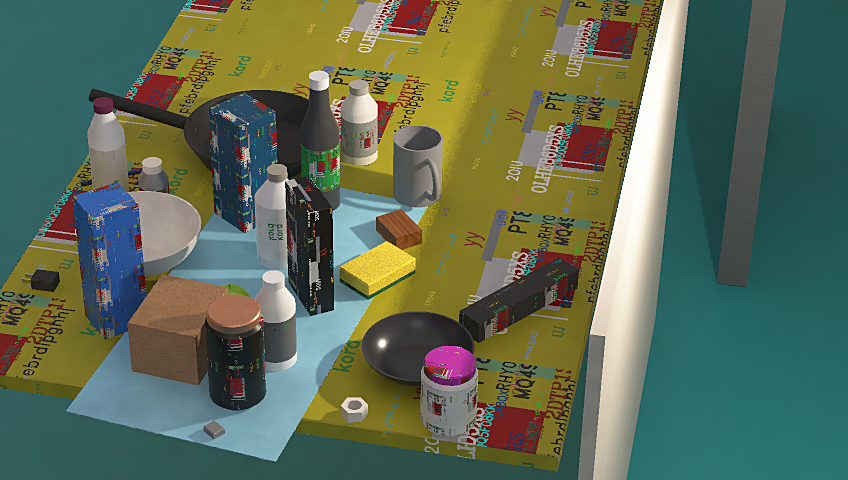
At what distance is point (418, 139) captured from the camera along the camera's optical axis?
3047 mm

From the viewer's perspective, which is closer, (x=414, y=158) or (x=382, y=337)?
(x=382, y=337)

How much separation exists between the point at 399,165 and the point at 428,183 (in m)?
0.054

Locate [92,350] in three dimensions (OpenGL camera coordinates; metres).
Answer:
(-0.469, -0.156, -2.731)

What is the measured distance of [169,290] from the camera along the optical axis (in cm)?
270.2

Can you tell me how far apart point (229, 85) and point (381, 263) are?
622 millimetres

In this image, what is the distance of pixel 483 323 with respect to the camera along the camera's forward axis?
2742 mm

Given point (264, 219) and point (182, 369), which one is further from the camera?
point (264, 219)

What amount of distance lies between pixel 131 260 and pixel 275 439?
0.341 meters

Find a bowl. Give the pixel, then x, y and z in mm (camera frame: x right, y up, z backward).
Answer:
(409, 343), at (-21, -147, -2744)

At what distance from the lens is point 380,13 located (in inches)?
139.76

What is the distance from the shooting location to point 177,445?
3739 millimetres

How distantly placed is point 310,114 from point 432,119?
0.371 metres

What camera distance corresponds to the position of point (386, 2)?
358.5 centimetres

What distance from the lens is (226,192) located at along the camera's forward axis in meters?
2.958

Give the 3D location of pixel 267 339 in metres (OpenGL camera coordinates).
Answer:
(-0.216, -0.138, -2.665)

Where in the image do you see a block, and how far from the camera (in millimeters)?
(214,429), 2577 millimeters

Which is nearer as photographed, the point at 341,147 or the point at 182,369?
the point at 182,369

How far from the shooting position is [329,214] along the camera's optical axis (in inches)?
106.74
